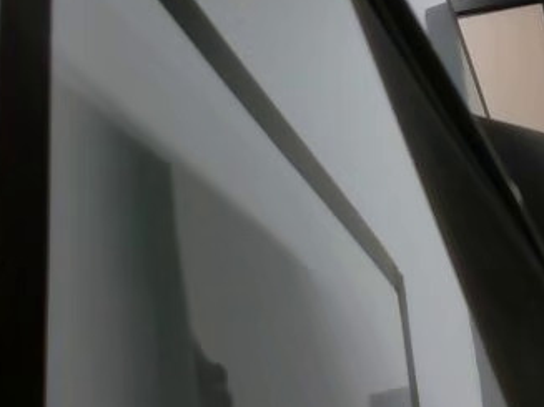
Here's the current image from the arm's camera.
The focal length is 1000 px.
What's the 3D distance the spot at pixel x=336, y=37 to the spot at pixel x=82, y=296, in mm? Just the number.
283
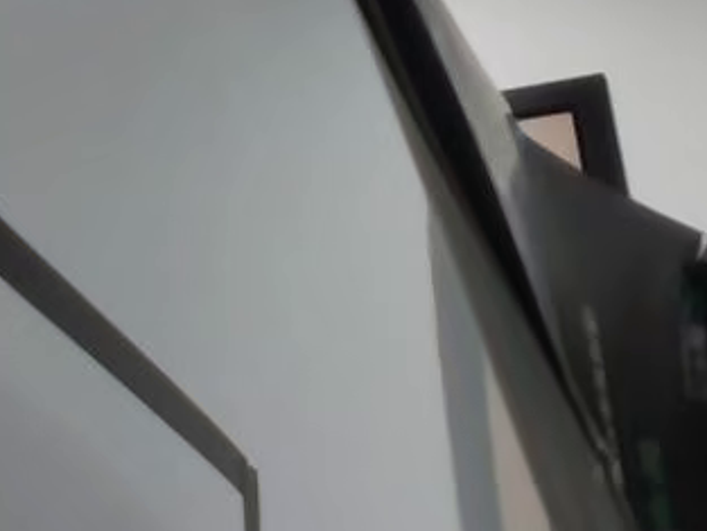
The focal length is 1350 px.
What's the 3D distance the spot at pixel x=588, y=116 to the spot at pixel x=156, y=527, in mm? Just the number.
1612
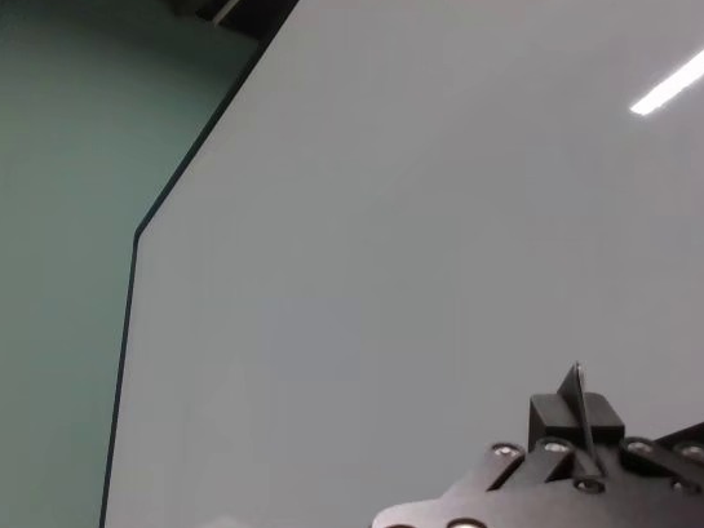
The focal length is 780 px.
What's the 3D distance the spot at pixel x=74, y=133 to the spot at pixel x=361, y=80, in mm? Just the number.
1568
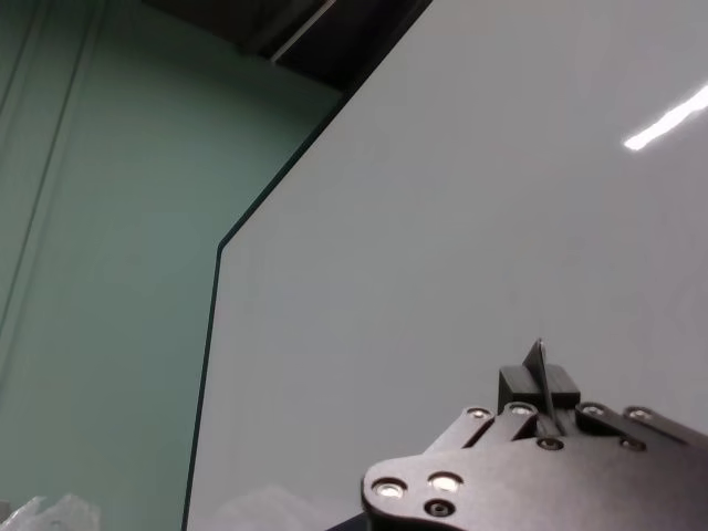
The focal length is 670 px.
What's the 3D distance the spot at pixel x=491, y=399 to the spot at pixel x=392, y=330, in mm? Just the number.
130
